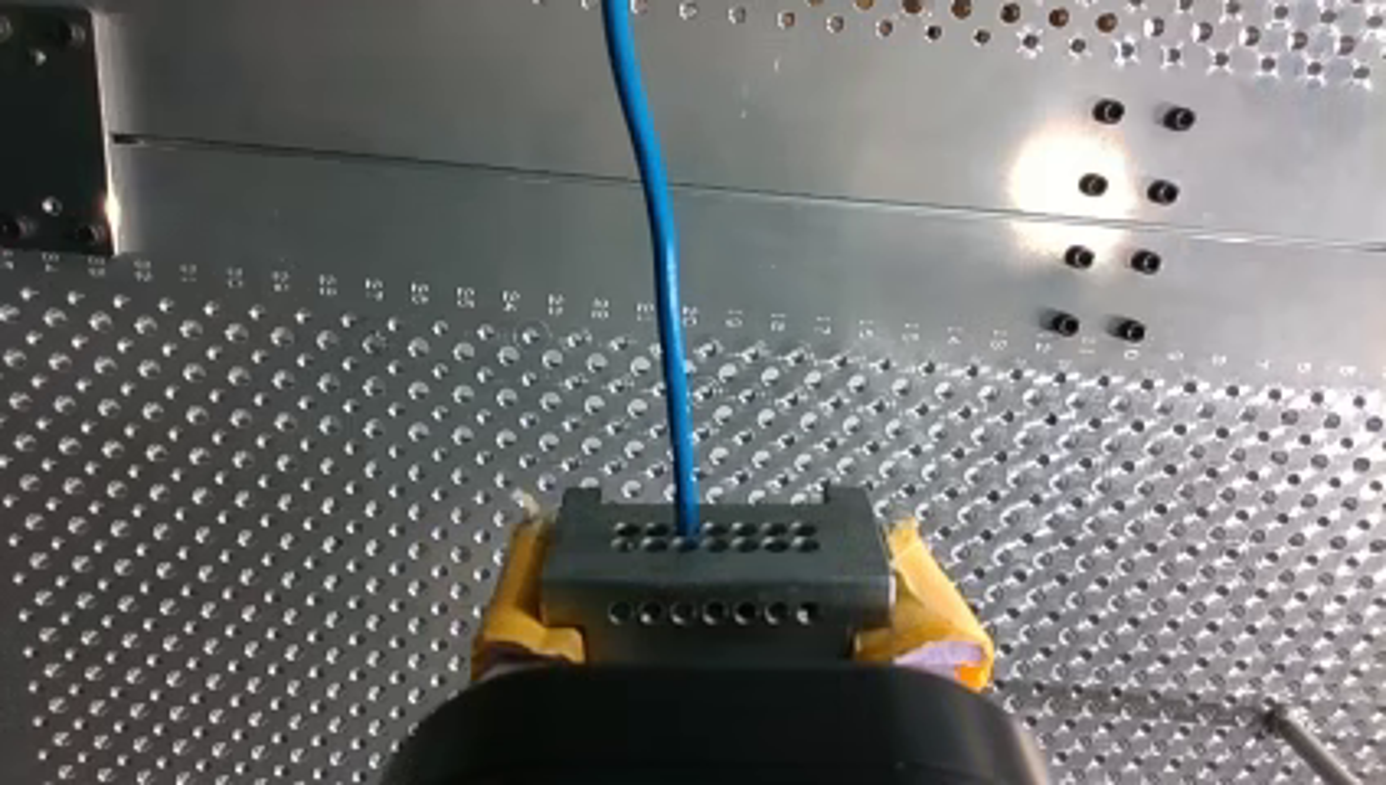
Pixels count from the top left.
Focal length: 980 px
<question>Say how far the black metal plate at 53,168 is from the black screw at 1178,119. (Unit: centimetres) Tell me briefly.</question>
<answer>Best guess: 47.0 cm.</answer>
